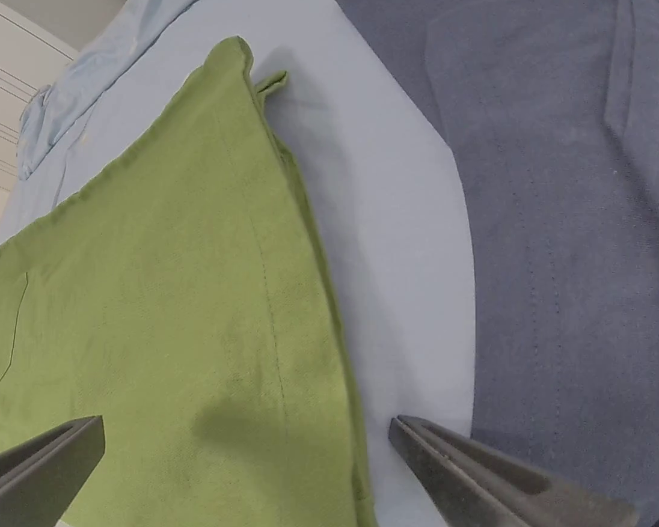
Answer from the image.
The nearer to the camera, of the point at (289, 21) and the point at (408, 50), is the point at (408, 50).
The distance from the camera to the point at (430, 337) comes out to 3.9 inches.
From where the picture was taken, the point at (292, 155) is about 5.9 inches away.
